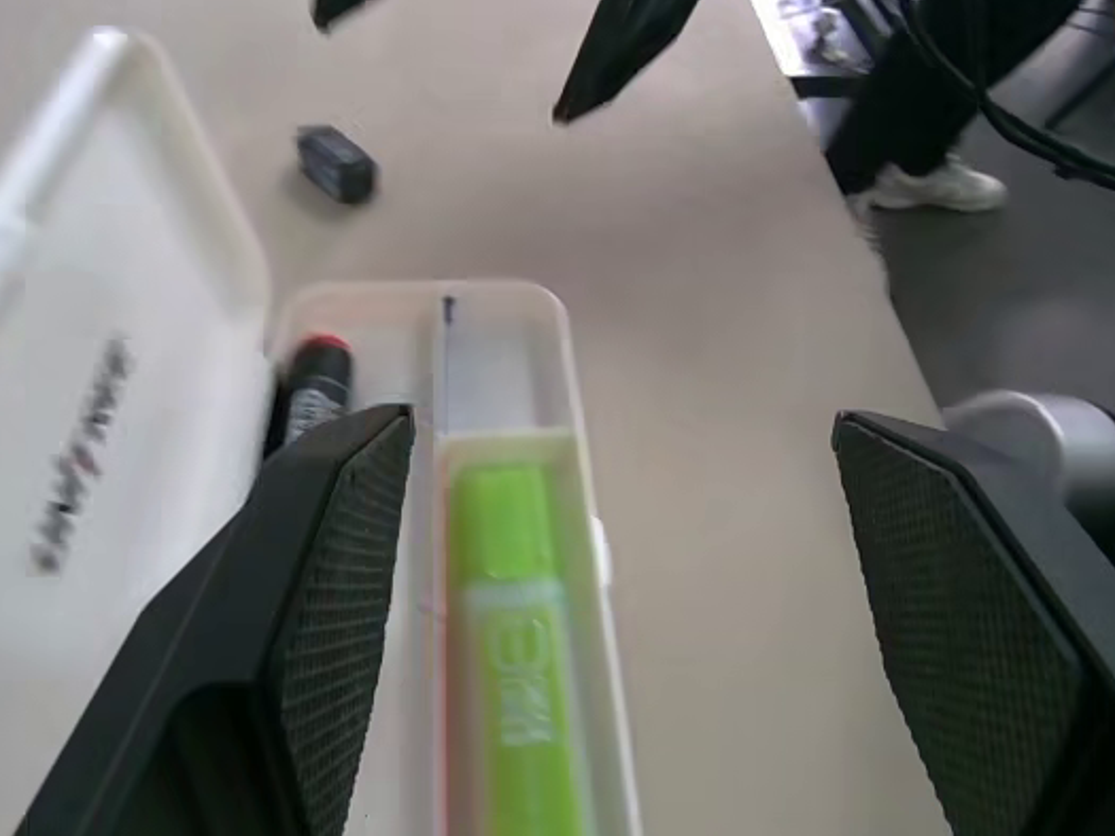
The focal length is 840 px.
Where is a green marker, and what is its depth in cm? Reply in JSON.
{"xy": [534, 828], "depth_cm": 16.9}
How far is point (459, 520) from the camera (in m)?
0.220
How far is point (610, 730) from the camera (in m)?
0.197
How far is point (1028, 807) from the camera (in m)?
0.063
